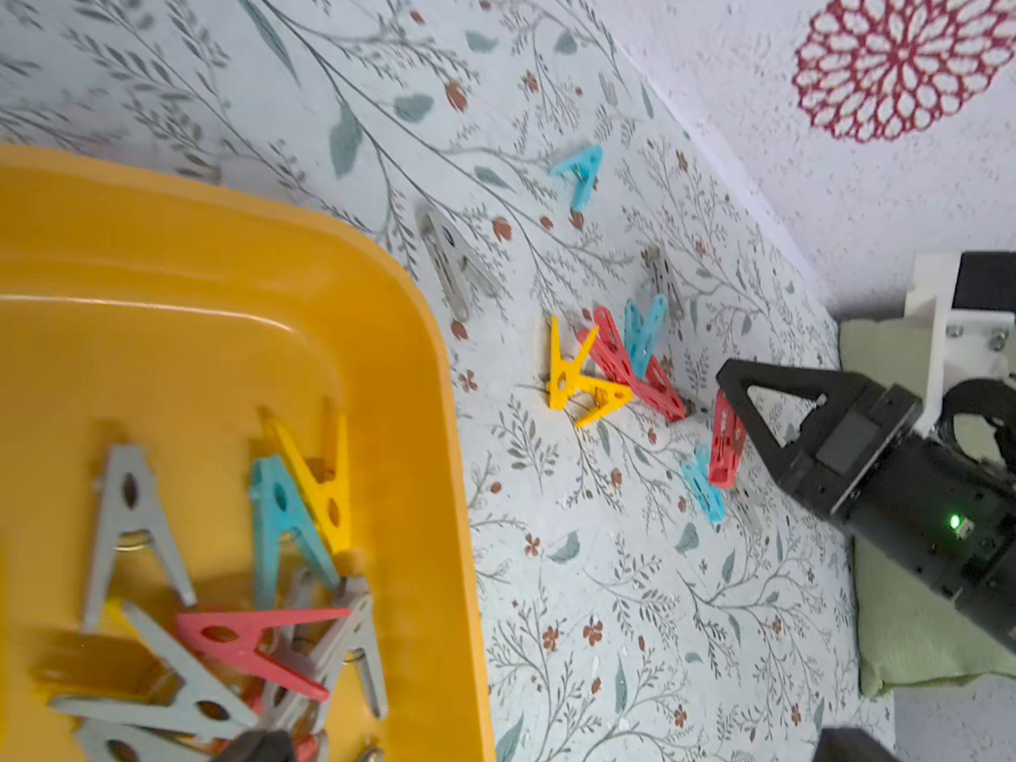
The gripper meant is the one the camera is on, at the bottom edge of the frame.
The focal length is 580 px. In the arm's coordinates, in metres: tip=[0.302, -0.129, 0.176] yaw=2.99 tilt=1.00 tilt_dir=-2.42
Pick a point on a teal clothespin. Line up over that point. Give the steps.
Teal clothespin: pixel (281, 517)
Spot straight below the gripper: (258, 667)
Error right in the picture ≈ 0.007 m
Error up in the picture ≈ 0.049 m
Picture right, in the arm's axes = (cos(yaw), sin(yaw)) = (cos(2.99), sin(2.99)) = (-0.989, 0.151)
Picture up, in the arm's axes = (-sin(yaw), cos(yaw)) = (-0.151, -0.989)
Move = error right * picture right + error up * picture up = 0.007 * (-0.989, 0.151) + 0.049 * (-0.151, -0.989) = (-0.014, -0.047) m
New position = tip + move = (0.302, -0.129) + (-0.014, -0.047) = (0.288, -0.176) m
Length of the move = sqrt((-0.014)^2 + (-0.047)^2) = 0.049 m
Lined up already (within 0.02 m)? 0.049 >= 0.02, so no
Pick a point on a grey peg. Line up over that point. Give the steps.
Grey peg: pixel (132, 510)
Spot straight below the gripper: (258, 667)
Error right in the picture ≈ -0.040 m
Error up in the picture ≈ 0.048 m
Picture right, in the arm's axes = (cos(yaw), sin(yaw)) = (cos(2.99), sin(2.99)) = (-0.989, 0.151)
Picture up, in the arm's axes = (-sin(yaw), cos(yaw)) = (-0.151, -0.989)
Move = error right * picture right + error up * picture up = -0.040 * (-0.989, 0.151) + 0.048 * (-0.151, -0.989) = (0.032, -0.054) m
New position = tip + move = (0.302, -0.129) + (0.032, -0.054) = (0.334, -0.183) m
Length of the move = sqrt(0.032^2 + (-0.054)^2) = 0.063 m
Lined up already (within 0.02 m)? 0.063 >= 0.02, so no
